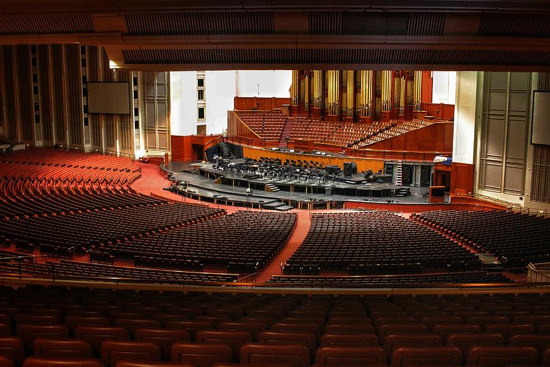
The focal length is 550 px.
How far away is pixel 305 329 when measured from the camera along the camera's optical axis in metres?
4.71

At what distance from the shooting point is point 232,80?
36.2 m

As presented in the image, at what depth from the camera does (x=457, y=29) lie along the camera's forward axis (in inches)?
417

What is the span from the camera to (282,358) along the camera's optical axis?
3.40m

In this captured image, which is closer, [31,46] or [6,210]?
[6,210]

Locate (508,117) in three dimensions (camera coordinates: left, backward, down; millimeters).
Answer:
(-9409, -22335, -2640)

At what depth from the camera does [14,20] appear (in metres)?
11.1

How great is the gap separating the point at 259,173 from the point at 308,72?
8.95 meters

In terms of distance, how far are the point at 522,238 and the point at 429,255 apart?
4097mm

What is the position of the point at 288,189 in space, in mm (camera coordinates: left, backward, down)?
(-621, -26173, 273)

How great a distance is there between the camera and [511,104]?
72.8 ft

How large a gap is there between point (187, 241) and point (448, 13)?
29.3 feet

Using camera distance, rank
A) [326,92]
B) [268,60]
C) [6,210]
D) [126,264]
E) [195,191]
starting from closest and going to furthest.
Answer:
[268,60]
[126,264]
[6,210]
[195,191]
[326,92]

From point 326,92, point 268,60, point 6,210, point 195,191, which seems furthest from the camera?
point 326,92

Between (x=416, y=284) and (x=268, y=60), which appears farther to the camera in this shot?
(x=268, y=60)

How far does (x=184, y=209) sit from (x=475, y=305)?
15055mm

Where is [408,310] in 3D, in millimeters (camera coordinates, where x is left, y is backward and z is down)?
(-1578, -6563, 1498)

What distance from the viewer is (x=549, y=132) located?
66.8 feet

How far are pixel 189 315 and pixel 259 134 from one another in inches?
1087

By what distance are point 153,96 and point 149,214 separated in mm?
16612

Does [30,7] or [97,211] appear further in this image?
[97,211]

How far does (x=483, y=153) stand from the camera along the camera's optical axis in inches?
921

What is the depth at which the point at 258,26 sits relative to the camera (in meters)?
10.8
